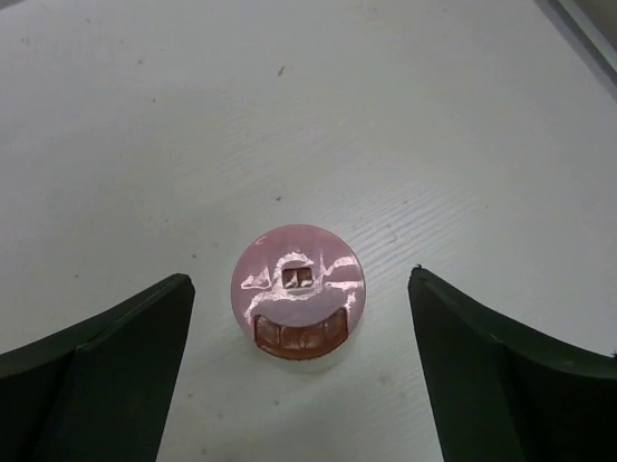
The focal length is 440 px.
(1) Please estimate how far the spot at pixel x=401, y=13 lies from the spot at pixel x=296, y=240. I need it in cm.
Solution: The distance is about 23.2 centimeters.
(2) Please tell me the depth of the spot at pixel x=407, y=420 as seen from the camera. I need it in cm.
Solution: It's roughly 23.8 centimeters from the lens.
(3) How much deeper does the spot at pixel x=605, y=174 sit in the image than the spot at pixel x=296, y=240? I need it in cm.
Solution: About 12.1 centimeters further away.
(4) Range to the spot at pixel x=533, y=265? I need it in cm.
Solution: 26.0 centimeters or so.
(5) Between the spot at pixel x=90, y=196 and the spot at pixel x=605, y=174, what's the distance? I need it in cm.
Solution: Around 32.6 centimeters.
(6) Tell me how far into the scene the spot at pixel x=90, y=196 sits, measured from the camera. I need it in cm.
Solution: Roughly 27.3 centimeters.
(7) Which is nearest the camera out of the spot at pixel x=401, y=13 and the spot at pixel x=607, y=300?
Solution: The spot at pixel x=607, y=300 is the nearer one.
